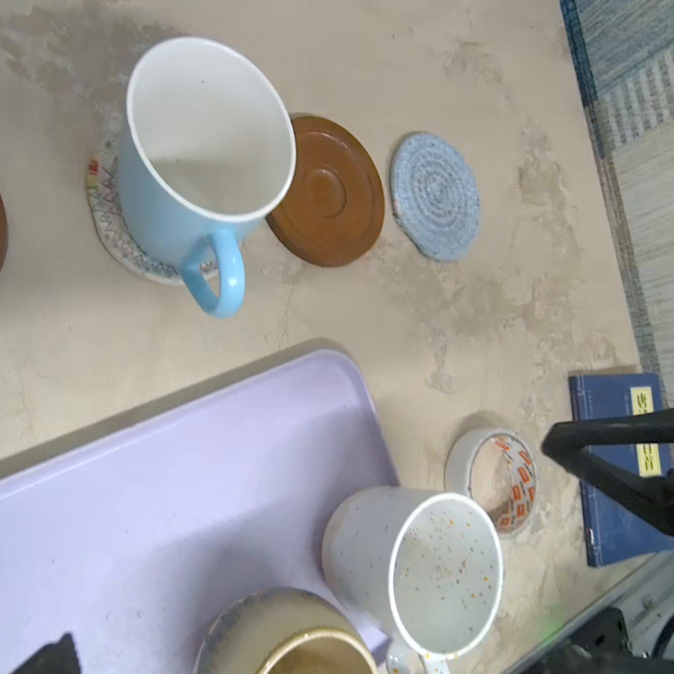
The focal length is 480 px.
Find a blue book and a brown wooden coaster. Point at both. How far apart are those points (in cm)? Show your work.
Blue book: pixel (619, 538), depth ~ 50.2 cm
Brown wooden coaster: pixel (328, 216), depth ~ 38.0 cm
Offset across the image ~ 41.2 cm
Depth offset = 50.2 - 38.0 = 12.2 cm
Total distance = sqrt(offset across the image**2 + depth offset**2) = sqrt(41.2**2 + 12.2**2) = 43.0 cm
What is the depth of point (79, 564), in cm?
28.1
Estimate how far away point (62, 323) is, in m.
0.291
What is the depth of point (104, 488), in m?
0.291
